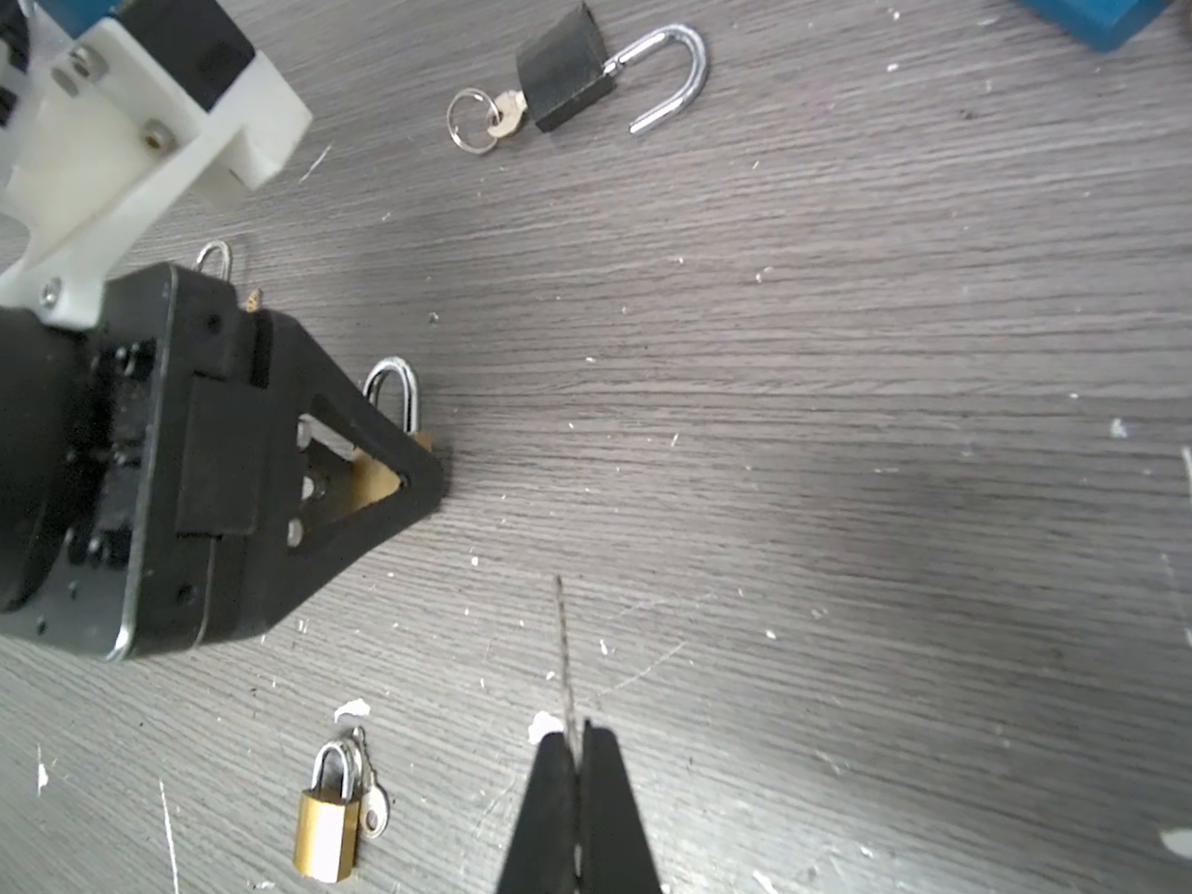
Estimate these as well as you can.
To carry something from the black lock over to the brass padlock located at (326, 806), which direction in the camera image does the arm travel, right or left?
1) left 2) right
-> 1
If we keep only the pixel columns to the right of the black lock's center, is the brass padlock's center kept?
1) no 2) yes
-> 1
